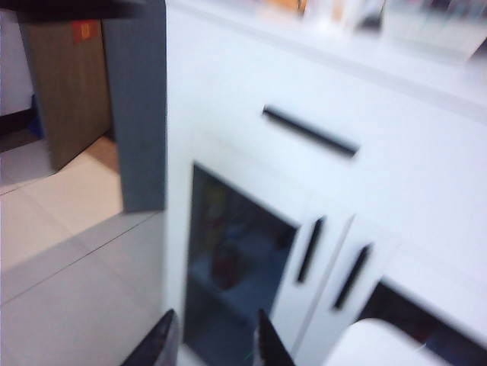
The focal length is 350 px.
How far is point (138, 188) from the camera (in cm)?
167.4
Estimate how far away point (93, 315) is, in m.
1.29
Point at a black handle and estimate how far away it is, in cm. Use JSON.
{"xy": [364, 255], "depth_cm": 49.5}
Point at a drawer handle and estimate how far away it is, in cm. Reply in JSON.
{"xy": [345, 148], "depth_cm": 44.7}
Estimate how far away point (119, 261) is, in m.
1.51
